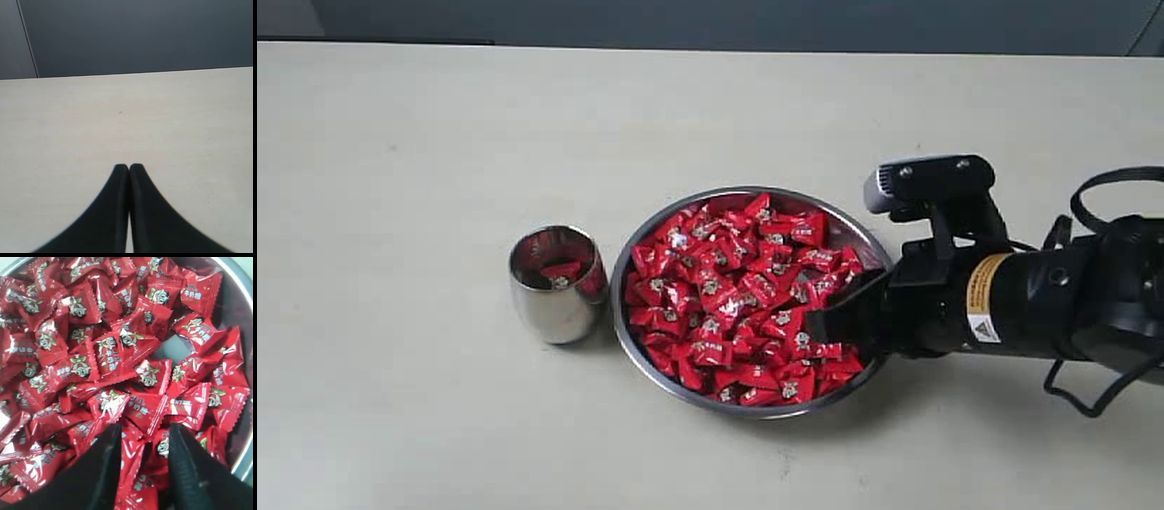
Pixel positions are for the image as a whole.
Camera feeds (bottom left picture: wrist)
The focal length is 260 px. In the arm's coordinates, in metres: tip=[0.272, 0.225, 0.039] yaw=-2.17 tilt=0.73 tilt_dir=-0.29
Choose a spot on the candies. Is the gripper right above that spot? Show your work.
Candies: at (111, 357)
Going straight down, the gripper lands at: (158, 445)
Error right in the picture ≈ -0.033 m
Error up in the picture ≈ 0.057 m
Picture right, in the arm's axes = (cos(yaw), sin(yaw)) = (cos(-2.17), sin(-2.17)) = (-0.564, -0.826)
Picture up, in the arm's axes = (-sin(yaw), cos(yaw)) = (0.826, -0.564)
Move = error right · picture right + error up · picture up = -0.033 · (-0.564, -0.826) + 0.057 · (0.826, -0.564) = (0.066, -0.005) m
Target = tip + move = (0.272, 0.225) + (0.066, -0.005) = (0.338, 0.220) m
Length of the move = √(0.066² + (-0.005)²) = 0.066 m
Lined up (within 0.02 m)? 0.066 ≥ 0.02, so no
